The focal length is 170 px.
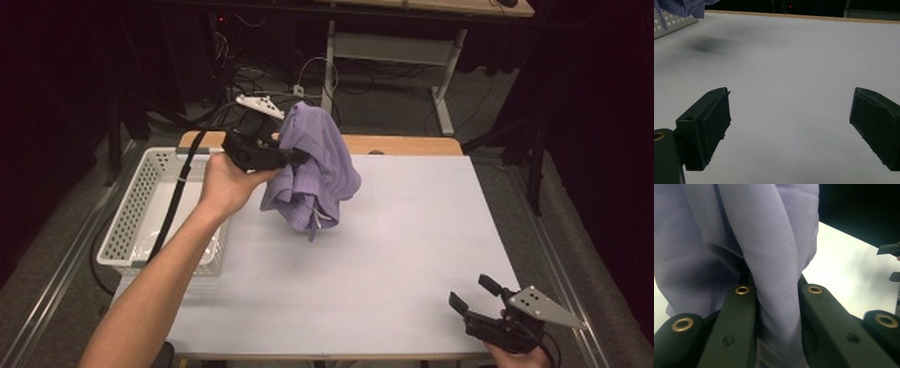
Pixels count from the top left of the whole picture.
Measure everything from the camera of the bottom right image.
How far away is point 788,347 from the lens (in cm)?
7.7

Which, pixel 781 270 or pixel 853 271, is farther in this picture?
pixel 853 271

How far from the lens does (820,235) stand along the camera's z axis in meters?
0.50

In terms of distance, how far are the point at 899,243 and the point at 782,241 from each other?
421 millimetres

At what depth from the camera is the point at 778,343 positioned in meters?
0.08

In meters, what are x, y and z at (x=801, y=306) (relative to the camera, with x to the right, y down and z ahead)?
(0.012, 0.014, 0.081)

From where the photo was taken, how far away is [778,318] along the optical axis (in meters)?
0.07

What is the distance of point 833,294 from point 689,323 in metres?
0.38

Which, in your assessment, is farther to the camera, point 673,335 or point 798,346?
point 798,346

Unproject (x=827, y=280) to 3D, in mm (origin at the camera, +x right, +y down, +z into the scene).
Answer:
(121, 10, 420)

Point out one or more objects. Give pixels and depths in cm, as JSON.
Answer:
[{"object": "fabric", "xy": [775, 279], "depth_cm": 7.0}]

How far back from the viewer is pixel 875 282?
446 millimetres

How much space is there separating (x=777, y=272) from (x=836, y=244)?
46.5 centimetres

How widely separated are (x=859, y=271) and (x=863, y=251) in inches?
3.20

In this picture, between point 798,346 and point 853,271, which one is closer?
point 798,346

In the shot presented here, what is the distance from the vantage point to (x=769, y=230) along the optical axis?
0.07 meters

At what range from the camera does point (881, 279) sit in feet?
1.50

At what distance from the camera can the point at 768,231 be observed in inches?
2.57
